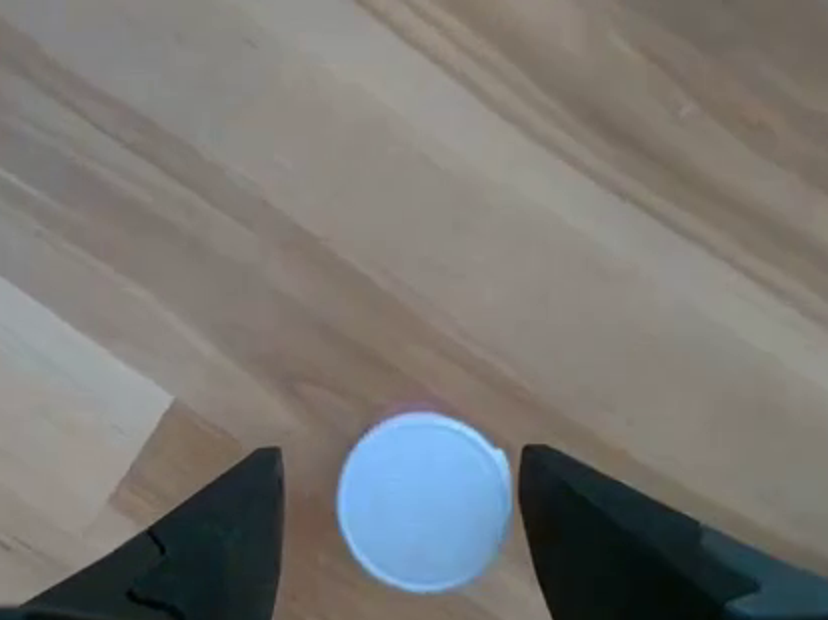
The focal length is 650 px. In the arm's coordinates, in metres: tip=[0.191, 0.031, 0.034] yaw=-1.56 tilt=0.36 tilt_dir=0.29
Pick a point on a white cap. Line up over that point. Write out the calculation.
White cap: pixel (425, 487)
Where the gripper would land: (413, 470)
Gap right in the image ≈ 0.001 m
Gap up in the image ≈ -0.001 m
Image right, in the arm's axes = (cos(yaw), sin(yaw)) = (cos(-1.56), sin(-1.56)) = (0.011, -1.000)
Image up, in the arm's axes = (-sin(yaw), cos(yaw)) = (1.000, 0.011)
Move = gap right × image right + gap up × image up = 0.001 × (0.011, -1.000) + (-0.001) × (1.000, 0.011) = (-0.001, -0.001) m
Target = tip + move = (0.191, 0.031) + (-0.001, -0.001) = (0.190, 0.030) m
Length of the move = √((-0.001)² + (-0.001)²) = 0.001 m
Lined up before moving (within 0.02 m)? 0.001 < 0.02, so yes
